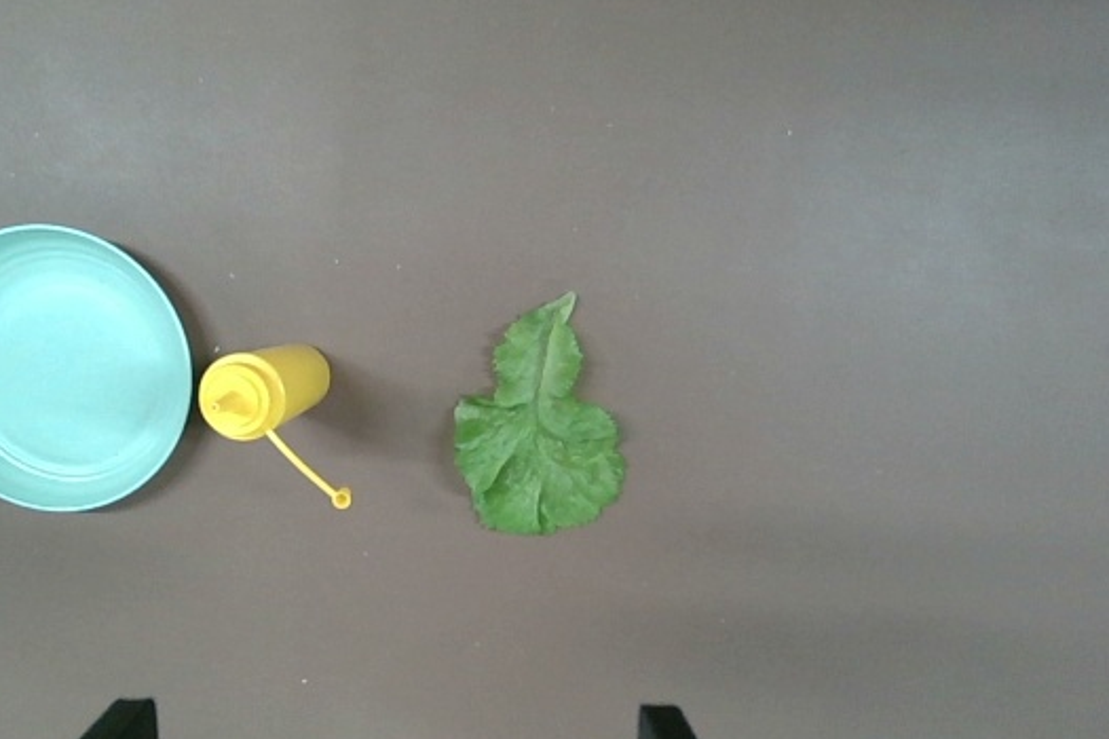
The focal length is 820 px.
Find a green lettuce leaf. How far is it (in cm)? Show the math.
Location: (537, 436)
Edges: (502, 339), (564, 529)
Span in the image = sqrt((564 - 502)^2 + (529 - 339)^2) = 200 px
Real span: about 14.3 cm
Distance = focal length * real span / span in the image = 820 * 14.3 / 200 = 58.6 cm
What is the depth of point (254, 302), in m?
0.57
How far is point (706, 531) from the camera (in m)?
0.59
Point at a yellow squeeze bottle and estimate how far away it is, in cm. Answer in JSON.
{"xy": [267, 385], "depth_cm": 43.5}
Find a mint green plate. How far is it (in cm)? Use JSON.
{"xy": [51, 368], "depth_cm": 57.8}
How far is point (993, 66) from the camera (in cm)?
53.3
